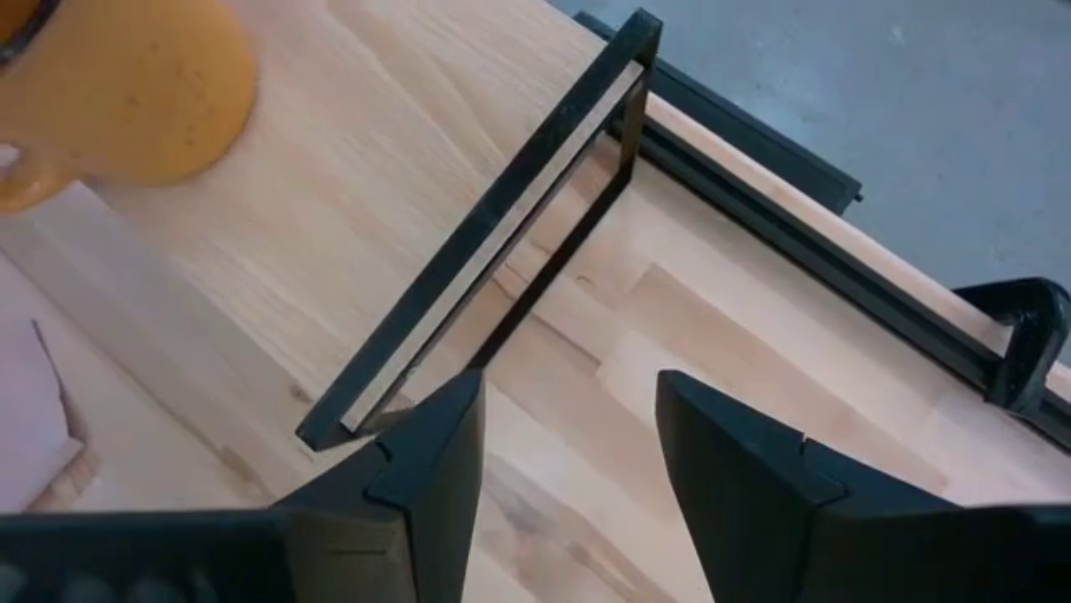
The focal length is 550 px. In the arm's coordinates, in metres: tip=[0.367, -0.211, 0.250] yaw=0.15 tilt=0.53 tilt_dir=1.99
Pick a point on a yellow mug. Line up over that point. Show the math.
Yellow mug: pixel (128, 72)
Where the gripper would land: (609, 391)
Error right in the image ≈ -0.153 m
Error up in the image ≈ 0.104 m
Image right, in the arm's axes = (cos(yaw), sin(yaw)) = (cos(0.15), sin(0.15)) = (0.989, 0.149)
Image up, in the arm's axes = (-sin(yaw), cos(yaw)) = (-0.149, 0.989)
Move = error right * image right + error up * image up = -0.153 * (0.989, 0.149) + 0.104 * (-0.149, 0.989) = (-0.167, 0.080) m
New position = tip + move = (0.367, -0.211) + (-0.167, 0.080) = (0.200, -0.131) m
Length of the move = sqrt((-0.167)^2 + 0.080^2) = 0.185 m
Lined up before the move (within 0.02 m)? 0.185 >= 0.02, so no
